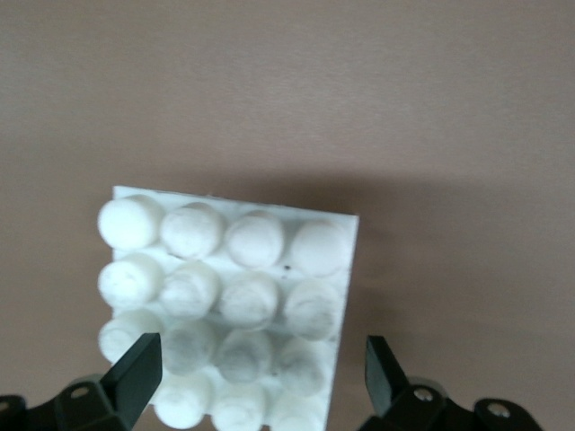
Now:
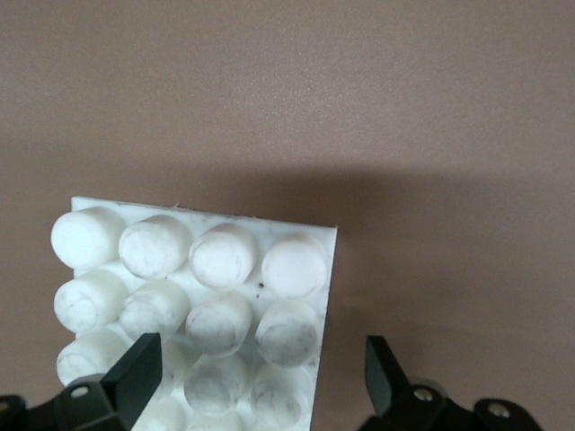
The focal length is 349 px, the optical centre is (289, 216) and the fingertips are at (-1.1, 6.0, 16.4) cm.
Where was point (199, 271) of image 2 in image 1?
[235, 252]
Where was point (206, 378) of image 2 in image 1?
[238, 350]
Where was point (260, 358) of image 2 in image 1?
[287, 332]
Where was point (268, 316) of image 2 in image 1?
[296, 293]
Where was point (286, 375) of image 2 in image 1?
[311, 348]
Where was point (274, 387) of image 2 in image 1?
[301, 358]
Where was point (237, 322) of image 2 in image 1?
[267, 299]
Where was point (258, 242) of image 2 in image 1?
[288, 227]
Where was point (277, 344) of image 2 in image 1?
[304, 318]
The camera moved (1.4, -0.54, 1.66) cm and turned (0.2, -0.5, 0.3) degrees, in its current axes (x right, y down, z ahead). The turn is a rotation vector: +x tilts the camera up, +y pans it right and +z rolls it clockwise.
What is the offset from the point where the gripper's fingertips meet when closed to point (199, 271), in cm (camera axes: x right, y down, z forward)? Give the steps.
Same point in image 1: (235, 252)
Lens distortion: small
Without the rotation = (235, 252) rotated by (-0.2, 0.5, -0.3) degrees = (238, 253)
Shift in x = 238 - 199 = 39 px
Pixels from centre = 238 - 289 = -51 px
Depth = (focal length × move right - pixels from centre × move ahead) / shift = (349 × 1.4 - (-51) × 1.66) / 39 = (488.6 - (-84.66)) / 39 = 573.26 / 39 = 14.7 cm
Right of the camera = (x - centre x) × depth / focal length = (199 - 289) × 14.7 / 349 = -3.8 cm
Down from the camera = (y - centre y) × depth / focal length = (271 - 216) × 14.7 / 349 = 2.3 cm
Offset = (right, down, depth) - fingertips = (-3.8, 2.3, 14.7) - (-1.1, 6.0, 16.4) = (-2.7, -3.7, -1.7) cm
Would the fingertips close on that exact spot? no
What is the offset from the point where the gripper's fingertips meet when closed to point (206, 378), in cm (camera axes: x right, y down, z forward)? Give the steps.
Same point in image 1: (238, 350)
Lens distortion: small
Without the rotation = (238, 350) rotated by (-0.2, 0.5, -0.3) degrees = (242, 351)
Shift in x = 242 - 206 = 36 px
Pixels from centre = 242 - 289 = -47 px
Depth = (focal length × move right - pixels from centre × move ahead) / shift = (349 × 1.4 - (-47) × 1.66) / 36 = (488.6 - (-78.02)) / 36 = 566.62 / 36 = 15.7 cm
Right of the camera = (x - centre x) × depth / focal length = (206 - 289) × 15.7 / 349 = -3.7 cm
Down from the camera = (y - centre y) × depth / focal length = (378 - 216) × 15.7 / 349 = 7.3 cm
Offset = (right, down, depth) - fingertips = (-3.7, 7.3, 15.7) - (-1.1, 6.0, 16.4) = (-2.6, 1.3, -0.7) cm
Would the fingertips close on that exact spot? maybe
